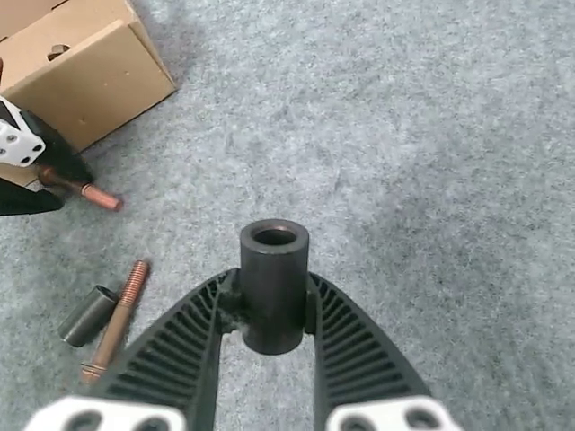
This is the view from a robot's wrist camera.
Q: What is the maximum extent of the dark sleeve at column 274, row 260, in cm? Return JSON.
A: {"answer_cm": 4.2}
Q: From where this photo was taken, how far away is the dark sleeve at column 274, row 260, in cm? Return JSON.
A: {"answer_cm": 10.9}
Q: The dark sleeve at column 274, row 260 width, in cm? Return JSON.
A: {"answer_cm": 1.9}
